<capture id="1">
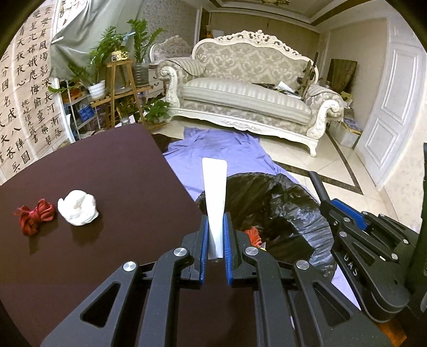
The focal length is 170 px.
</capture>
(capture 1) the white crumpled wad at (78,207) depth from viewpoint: 128 millimeters
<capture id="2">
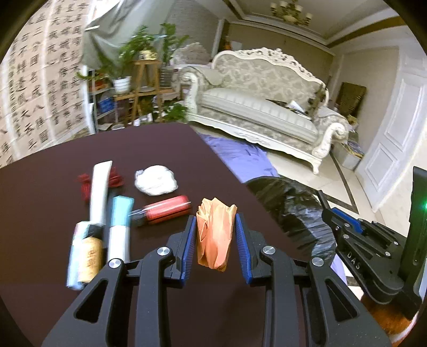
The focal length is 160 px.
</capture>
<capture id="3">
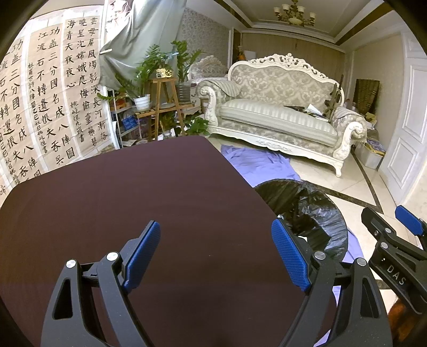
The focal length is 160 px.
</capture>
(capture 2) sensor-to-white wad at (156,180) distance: 198 millimeters
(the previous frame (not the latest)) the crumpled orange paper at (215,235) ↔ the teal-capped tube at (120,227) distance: 119 millimeters
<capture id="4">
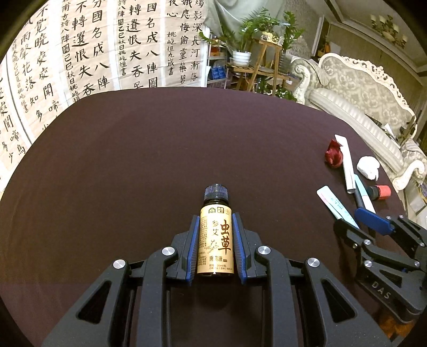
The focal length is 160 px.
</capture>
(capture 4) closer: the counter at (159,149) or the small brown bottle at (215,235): The small brown bottle
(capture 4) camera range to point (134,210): 126 millimeters
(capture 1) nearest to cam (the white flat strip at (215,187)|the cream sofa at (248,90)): The white flat strip
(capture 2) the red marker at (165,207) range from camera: 178 millimeters
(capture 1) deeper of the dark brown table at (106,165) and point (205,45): Point (205,45)
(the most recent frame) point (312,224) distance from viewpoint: 135 millimeters
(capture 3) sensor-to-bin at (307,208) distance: 399 millimeters
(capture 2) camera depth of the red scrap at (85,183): 165 millimeters
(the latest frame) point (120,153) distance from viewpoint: 167 millimeters
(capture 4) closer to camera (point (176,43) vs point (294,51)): Point (176,43)
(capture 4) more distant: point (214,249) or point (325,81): Point (325,81)
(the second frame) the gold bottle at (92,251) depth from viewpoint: 118 millimeters
